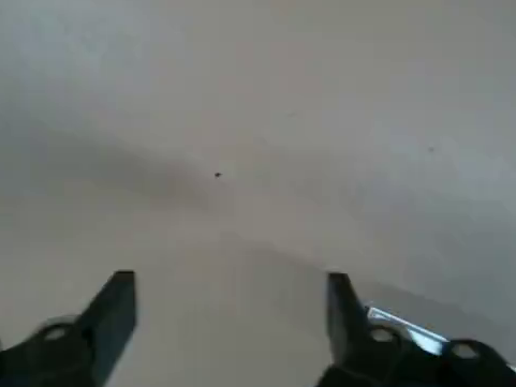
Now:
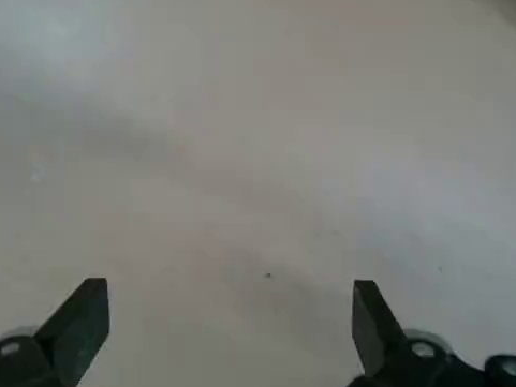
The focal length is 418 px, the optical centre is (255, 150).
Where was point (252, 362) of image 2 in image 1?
[203, 273]
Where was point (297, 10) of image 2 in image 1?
out of view
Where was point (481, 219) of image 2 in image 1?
[470, 80]
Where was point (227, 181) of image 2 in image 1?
[148, 57]
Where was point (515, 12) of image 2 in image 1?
out of view
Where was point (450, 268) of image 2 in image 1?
[436, 145]
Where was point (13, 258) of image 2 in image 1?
out of view
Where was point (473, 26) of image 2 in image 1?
out of view
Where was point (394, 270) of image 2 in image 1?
[365, 152]
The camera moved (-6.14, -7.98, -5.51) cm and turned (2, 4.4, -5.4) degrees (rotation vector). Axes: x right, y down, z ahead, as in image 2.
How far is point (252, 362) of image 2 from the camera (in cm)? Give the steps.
Match in image 1: (203, 273)
Lens distortion: small
Without the rotation = (203, 273) rotated by (-2, -4.4, 5.4) degrees = (157, 284)
Disparity in x = 157 - 252 = -95 px
Pixels from centre = 157 - 255 = -98 px
Depth = (focal length * move right - pixels from centre * move ahead) / disparity = (418 * (-6.14) - (-98) * (-5.51)) / (-95) = (-2566.52 - 539.98) / (-95) = -3106.5 / (-95) = 32.7 cm
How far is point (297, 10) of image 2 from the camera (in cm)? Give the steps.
Match in image 1: out of view, so can't triangulate
Estimated depth ≈ 31.0 cm
